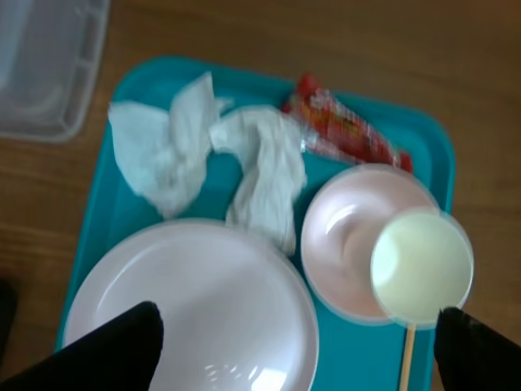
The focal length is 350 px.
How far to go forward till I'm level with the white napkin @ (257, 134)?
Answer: 179mm.
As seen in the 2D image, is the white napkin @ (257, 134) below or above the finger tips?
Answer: Above.
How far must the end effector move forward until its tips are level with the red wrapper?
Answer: 221mm.
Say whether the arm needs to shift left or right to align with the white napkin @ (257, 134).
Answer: Left.
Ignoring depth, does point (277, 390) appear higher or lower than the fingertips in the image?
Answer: Lower.
